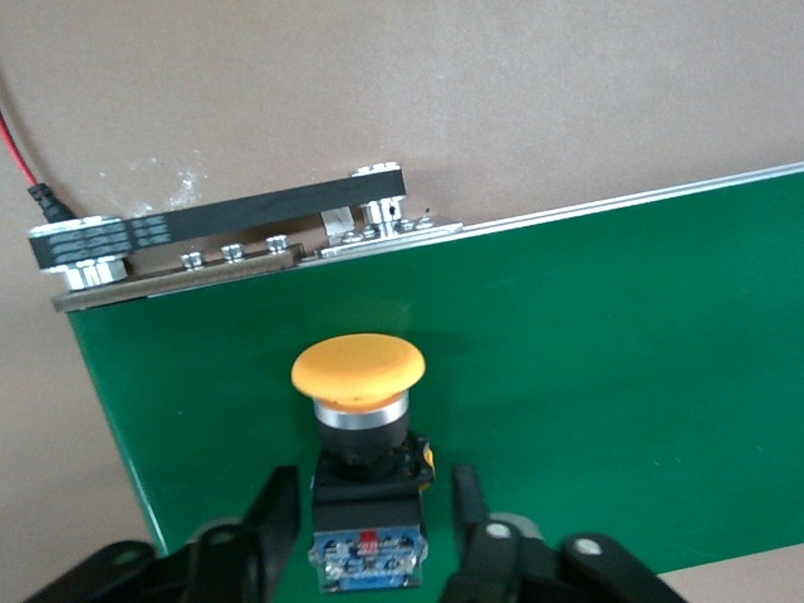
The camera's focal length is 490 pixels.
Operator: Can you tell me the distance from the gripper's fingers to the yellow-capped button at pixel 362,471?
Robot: 0.024 metres
